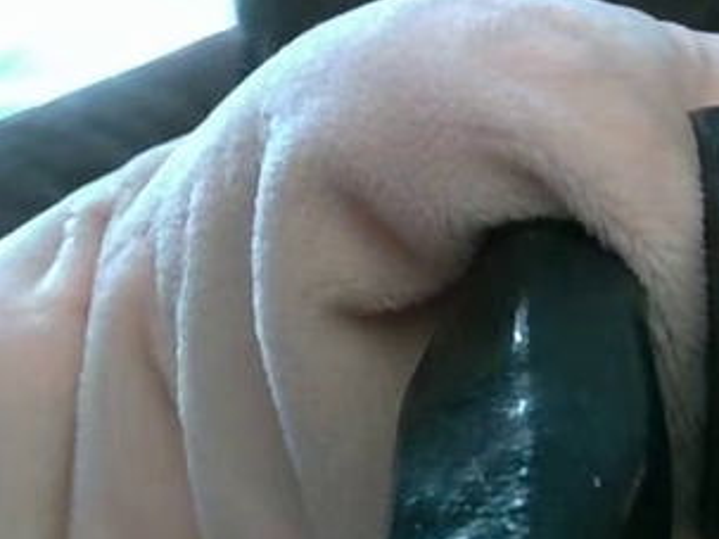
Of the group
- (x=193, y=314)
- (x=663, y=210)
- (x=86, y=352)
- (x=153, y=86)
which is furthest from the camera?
(x=153, y=86)

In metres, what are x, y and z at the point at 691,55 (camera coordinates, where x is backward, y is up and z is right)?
(-0.096, 0.022, 0.035)

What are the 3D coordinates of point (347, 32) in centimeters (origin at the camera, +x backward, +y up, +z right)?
(-8.4, 2.1, -0.1)

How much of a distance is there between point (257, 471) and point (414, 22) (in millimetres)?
44

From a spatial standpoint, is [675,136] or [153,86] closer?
[675,136]

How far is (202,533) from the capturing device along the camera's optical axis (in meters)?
0.10

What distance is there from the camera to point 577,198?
2.66 inches

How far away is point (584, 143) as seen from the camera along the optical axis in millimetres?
69

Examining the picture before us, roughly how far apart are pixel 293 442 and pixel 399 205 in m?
0.02

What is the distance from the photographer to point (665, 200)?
0.222ft

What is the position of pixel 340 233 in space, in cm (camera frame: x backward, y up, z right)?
(-7.7, 0.3, -0.1)

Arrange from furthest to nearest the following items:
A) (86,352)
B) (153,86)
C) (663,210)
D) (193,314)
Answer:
1. (153,86)
2. (86,352)
3. (193,314)
4. (663,210)

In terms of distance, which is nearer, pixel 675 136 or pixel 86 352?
pixel 675 136

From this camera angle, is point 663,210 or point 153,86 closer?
point 663,210

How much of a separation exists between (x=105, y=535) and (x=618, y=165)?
0.233ft

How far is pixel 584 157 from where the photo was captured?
0.07 meters

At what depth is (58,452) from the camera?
11.9 cm

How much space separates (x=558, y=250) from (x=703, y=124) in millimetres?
21

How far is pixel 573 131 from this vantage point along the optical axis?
69mm

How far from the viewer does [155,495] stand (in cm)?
10.9

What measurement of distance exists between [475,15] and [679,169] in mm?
22

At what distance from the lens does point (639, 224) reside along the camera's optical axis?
0.07m

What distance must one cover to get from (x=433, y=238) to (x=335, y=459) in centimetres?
2.2
